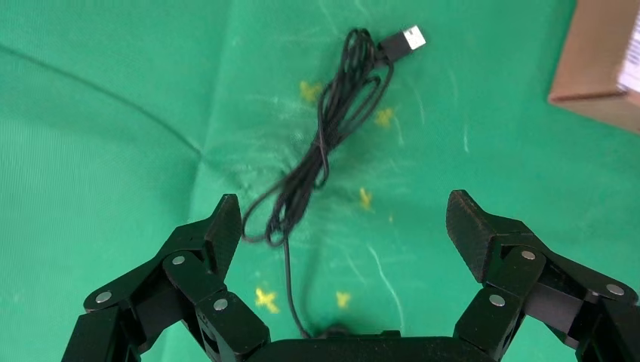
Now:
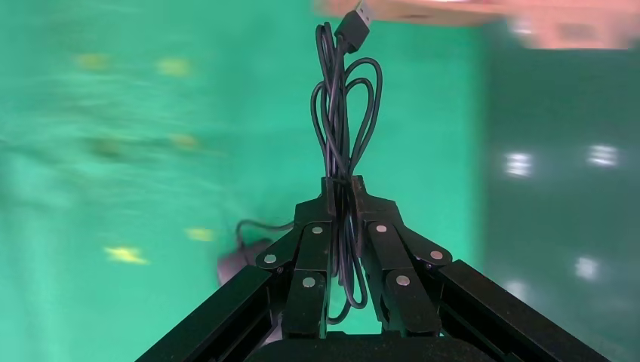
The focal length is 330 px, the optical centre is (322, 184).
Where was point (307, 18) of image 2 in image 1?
[533, 103]
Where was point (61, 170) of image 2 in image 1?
[246, 196]
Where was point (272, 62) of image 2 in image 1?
[481, 140]
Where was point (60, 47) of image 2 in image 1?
[294, 71]
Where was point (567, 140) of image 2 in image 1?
out of view
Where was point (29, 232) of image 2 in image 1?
hidden
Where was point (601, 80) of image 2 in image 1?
out of view
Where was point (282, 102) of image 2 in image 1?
[475, 185]
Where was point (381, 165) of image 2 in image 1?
hidden
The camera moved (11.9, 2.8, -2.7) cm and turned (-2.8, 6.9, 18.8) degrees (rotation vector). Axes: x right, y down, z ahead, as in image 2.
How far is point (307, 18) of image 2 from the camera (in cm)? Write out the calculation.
Match in image 1: (533, 103)
Lens distortion: small
Without the rotation = (533, 103) rotated by (2.8, -6.9, -18.8) degrees = (447, 36)
Parallax in x = 447 − 307 = 140 px
Pixels from centre = 447 − 322 = 125 px
Depth = (focal length × move right − pixels from centre × move ahead) ÷ parallax = (330 × 11.9 − 125 × (-2.7)) ÷ 140 = (3927 − (-337.5)) ÷ 140 = 4264.5 ÷ 140 = 30.5 cm
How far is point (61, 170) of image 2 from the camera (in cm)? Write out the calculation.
Match in image 1: (246, 196)
Lens distortion: small
Without the rotation = (246, 196) rotated by (2.8, -6.9, -18.8) degrees = (209, 212)
Parallax in x = 209 − 61 = 148 px
Pixels from centre = 209 − 322 = -113 px
Depth = (focal length × move right − pixels from centre × move ahead) ÷ parallax = (330 × 11.9 − (-113) × (-2.7)) ÷ 148 = (3927 − 305.1) ÷ 148 = 3621.9 ÷ 148 = 24.5 cm
